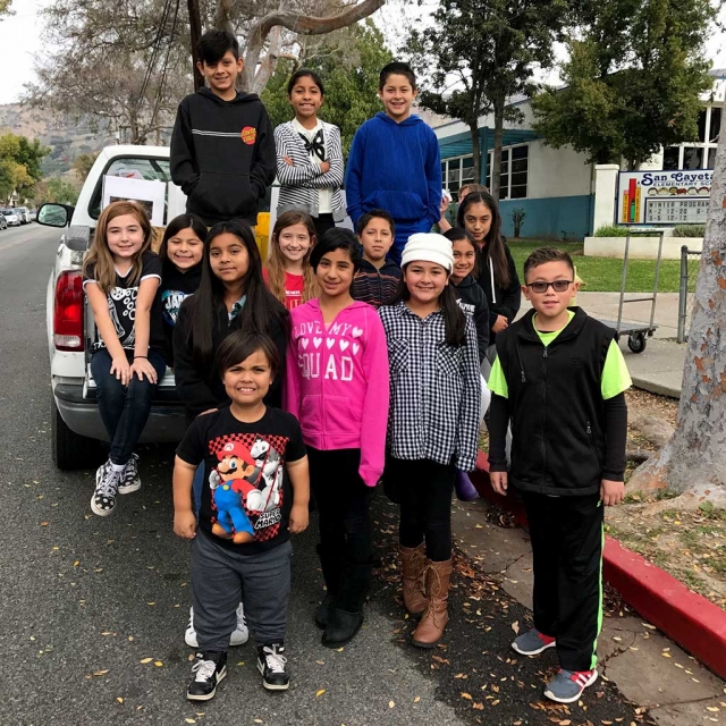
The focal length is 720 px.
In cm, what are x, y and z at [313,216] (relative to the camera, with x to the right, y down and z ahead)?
(-31, -91, 448)

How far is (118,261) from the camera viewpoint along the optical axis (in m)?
3.39

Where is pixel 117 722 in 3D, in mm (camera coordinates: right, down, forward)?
(-812, 1187, 2381)

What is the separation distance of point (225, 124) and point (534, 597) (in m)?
2.99

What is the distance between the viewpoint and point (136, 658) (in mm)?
2734

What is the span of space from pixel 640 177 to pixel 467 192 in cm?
538

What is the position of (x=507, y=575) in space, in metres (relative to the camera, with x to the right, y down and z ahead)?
(0.69, 1.02, 3.44)

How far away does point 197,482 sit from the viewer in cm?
265

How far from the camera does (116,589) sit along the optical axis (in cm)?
326

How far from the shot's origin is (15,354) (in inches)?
323

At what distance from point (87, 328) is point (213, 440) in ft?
4.66

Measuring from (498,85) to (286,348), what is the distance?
2174 centimetres

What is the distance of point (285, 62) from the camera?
1121 inches

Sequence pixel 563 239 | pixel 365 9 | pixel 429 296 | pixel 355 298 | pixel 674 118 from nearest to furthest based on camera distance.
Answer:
1. pixel 429 296
2. pixel 355 298
3. pixel 365 9
4. pixel 674 118
5. pixel 563 239

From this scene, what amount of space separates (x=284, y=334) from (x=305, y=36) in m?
19.0

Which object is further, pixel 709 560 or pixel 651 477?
pixel 651 477

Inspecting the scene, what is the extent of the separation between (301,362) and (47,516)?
207 cm

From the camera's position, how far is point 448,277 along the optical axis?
9.59ft

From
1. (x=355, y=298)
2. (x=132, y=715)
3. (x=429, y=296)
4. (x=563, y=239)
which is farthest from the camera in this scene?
(x=563, y=239)

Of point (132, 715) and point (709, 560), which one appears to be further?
point (709, 560)

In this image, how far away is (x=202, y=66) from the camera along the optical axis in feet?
13.3

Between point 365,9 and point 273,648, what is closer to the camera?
point 273,648

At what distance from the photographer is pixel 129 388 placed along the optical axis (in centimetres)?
329
